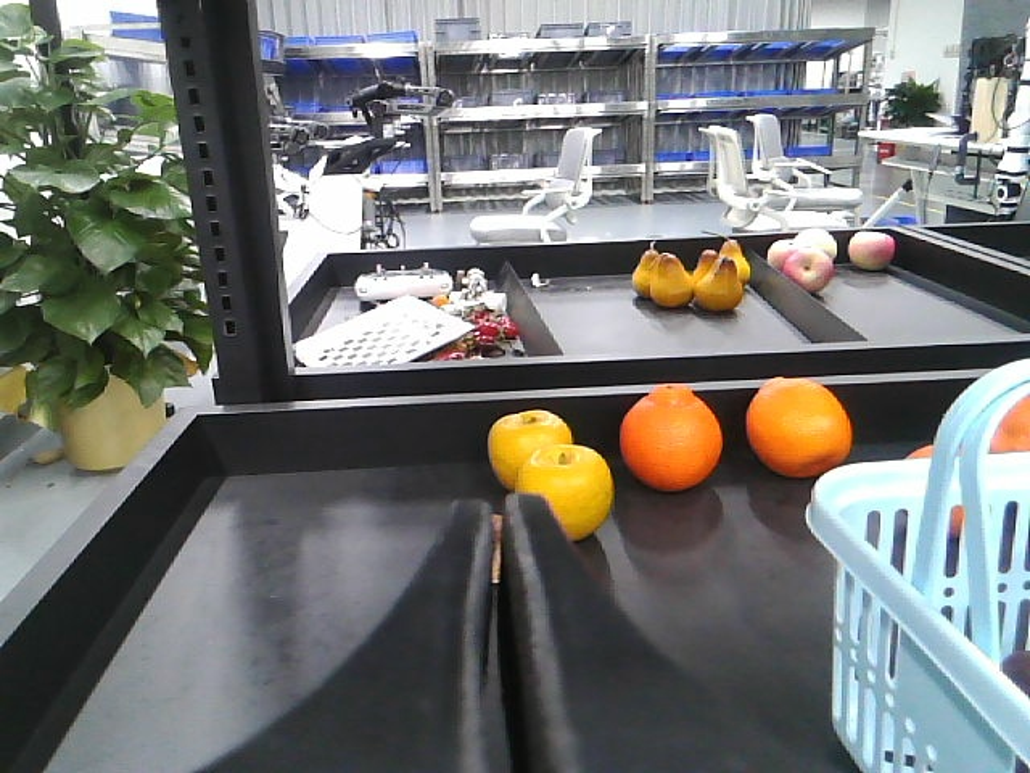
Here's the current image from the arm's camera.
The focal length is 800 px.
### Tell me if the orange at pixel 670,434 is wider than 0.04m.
yes

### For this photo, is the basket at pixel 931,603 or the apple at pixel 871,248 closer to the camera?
the basket

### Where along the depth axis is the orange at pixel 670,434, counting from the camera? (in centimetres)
approximately 71.0cm

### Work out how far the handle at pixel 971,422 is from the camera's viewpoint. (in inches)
approximately 12.3in

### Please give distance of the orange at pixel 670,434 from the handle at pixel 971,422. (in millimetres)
approximately 402mm

